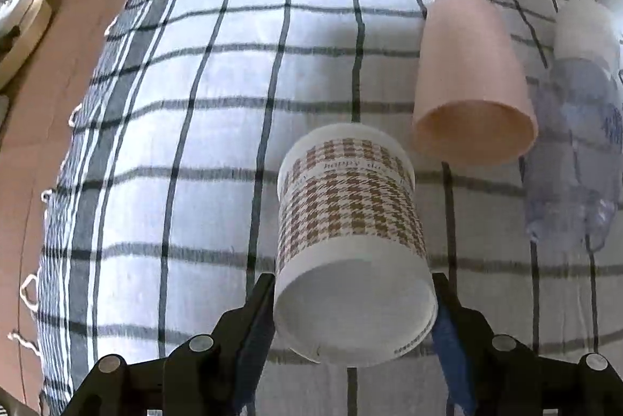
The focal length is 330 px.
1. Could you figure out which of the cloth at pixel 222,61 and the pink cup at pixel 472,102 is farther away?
The cloth.
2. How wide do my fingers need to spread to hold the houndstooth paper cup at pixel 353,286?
About 0.049 metres.
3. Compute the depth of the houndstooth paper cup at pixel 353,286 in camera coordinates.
About 0.092 metres.
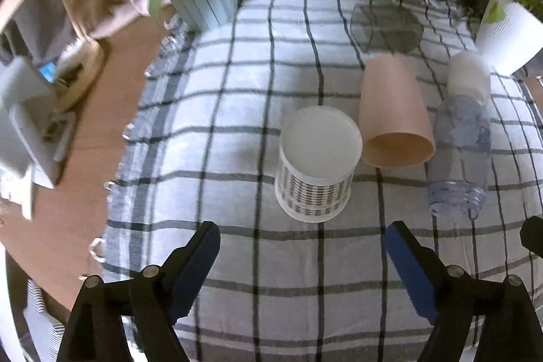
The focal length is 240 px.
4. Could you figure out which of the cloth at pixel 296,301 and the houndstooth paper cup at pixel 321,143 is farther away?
The cloth.
